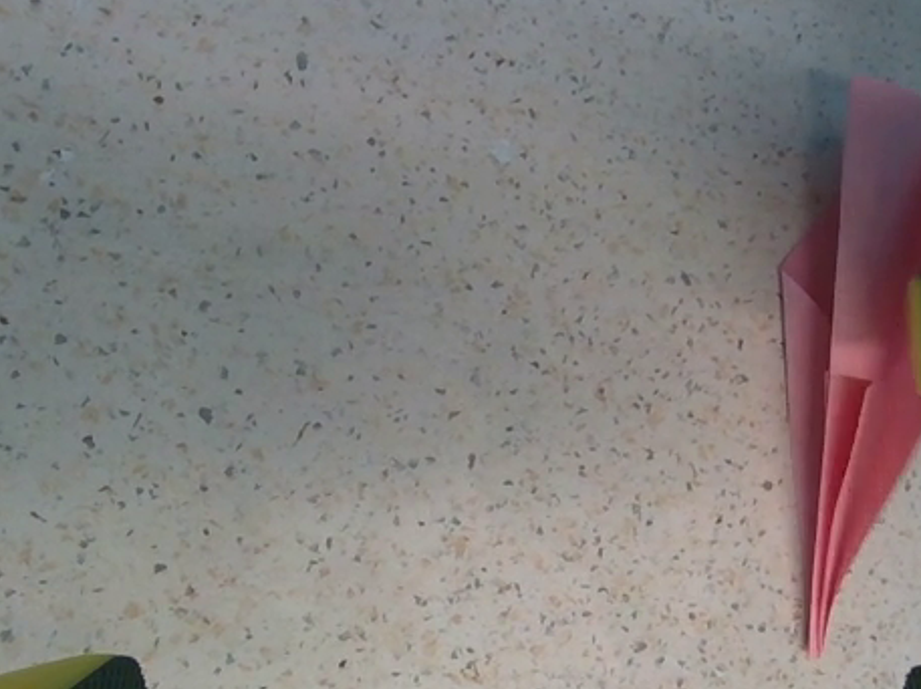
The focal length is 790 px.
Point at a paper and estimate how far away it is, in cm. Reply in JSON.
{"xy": [859, 411], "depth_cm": 26.9}
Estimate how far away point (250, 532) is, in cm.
20.4
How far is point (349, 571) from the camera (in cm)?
21.1
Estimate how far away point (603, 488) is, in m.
0.241
